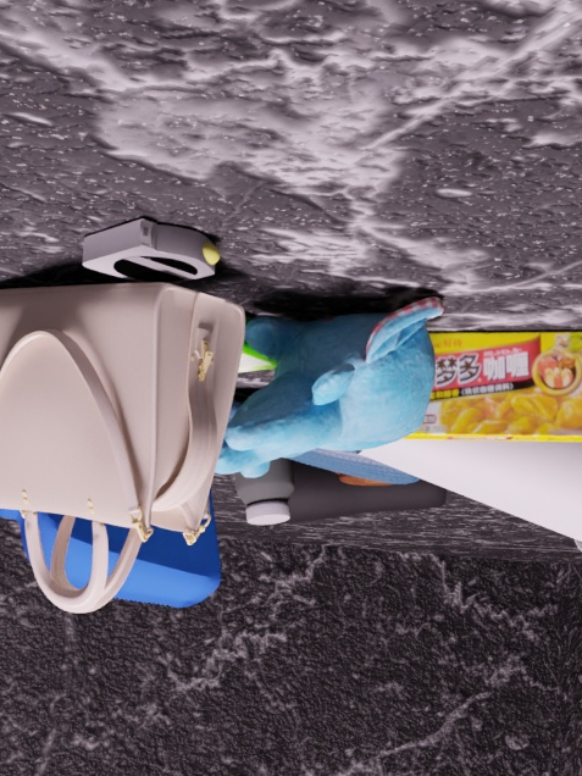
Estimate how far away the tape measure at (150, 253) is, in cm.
63.3
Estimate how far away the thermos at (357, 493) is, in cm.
130.3
